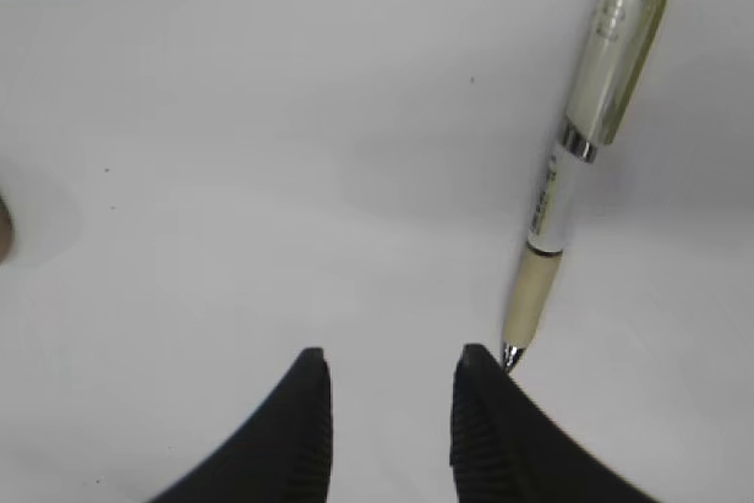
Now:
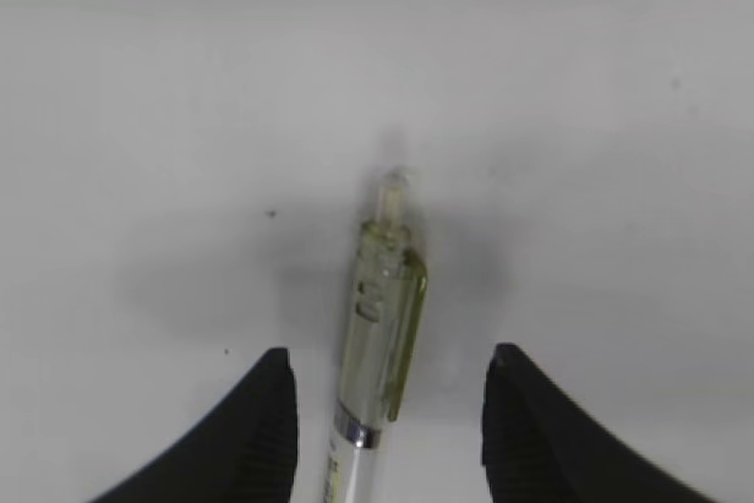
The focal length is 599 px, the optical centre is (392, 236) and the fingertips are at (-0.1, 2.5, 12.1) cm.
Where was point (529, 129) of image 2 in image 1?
out of view
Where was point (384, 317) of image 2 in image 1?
[623, 35]
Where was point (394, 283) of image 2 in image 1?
[637, 4]
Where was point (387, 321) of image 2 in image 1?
[626, 37]
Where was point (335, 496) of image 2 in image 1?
[550, 202]
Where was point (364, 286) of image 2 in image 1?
[607, 8]
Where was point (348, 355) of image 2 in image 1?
[581, 74]
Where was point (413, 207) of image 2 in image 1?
out of view
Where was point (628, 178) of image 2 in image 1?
out of view
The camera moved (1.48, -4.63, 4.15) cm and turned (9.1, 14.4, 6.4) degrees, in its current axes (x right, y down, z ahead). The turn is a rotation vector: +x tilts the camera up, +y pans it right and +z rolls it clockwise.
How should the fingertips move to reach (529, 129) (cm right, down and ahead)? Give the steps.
In image 1: out of view, so can't triangulate
Depth ~ 12.1 cm
Right of the camera = (x - centre x) * depth / focal length = (529 - 392) * 12.1 / 599 = 2.8 cm
Down from the camera = (y - centre y) * depth / focal length = (129 - 236) * 12.1 / 599 = -2.2 cm
From the fingertips = (right, down, depth) - fingertips = (2.8, -2.2, 12.1) - (-0.1, 2.5, 12.1) = (2.9, -4.7, 0.0) cm
Between the fingers? no
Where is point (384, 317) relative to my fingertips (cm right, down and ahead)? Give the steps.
In image 1: (623, 35)
Lens distortion: small
Without the rotation = (623, 35) rotated by (-9.1, -14.4, -6.4) degrees = (441, 131)
Disparity in y = 131 - 317 = -186 px
Pixels from centre = 131 - 236 = -105 px
Depth = (focal length * move down - pixels from centre * move ahead) / disparity = (599 * (-4.63) - (-105) * 4.15) / (-186) = (-2773.37 - (-435.75)) / (-186) = -2337.62 / (-186) = 12.6 cm
Right of the camera = (x - centre x) * depth / focal length = (384 - 392) * 12.6 / 599 = -0.2 cm
Down from the camera = (y - centre y) * depth / focal length = (317 - 236) * 12.6 / 599 = 1.7 cm
From the fingertips = (right, down, depth) - fingertips = (-0.2, 1.7, 12.6) - (-0.1, 2.5, 12.1) = (-0.1, -0.8, 0.5) cm
Between the fingers? maybe
